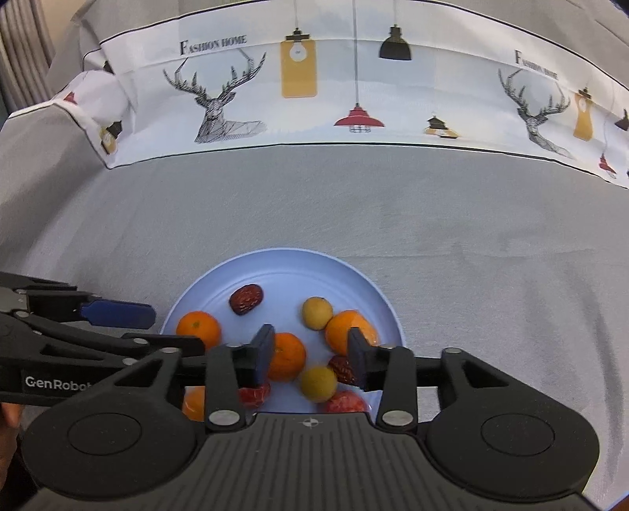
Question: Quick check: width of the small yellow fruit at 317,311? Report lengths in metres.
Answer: ~0.026 m

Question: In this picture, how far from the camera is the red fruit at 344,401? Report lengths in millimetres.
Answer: ~189 mm

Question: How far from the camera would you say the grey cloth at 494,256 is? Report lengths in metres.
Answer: ~0.282 m

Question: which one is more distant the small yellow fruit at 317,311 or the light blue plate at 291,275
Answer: The light blue plate

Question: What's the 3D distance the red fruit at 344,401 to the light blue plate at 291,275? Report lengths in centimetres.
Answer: ~12.8 cm

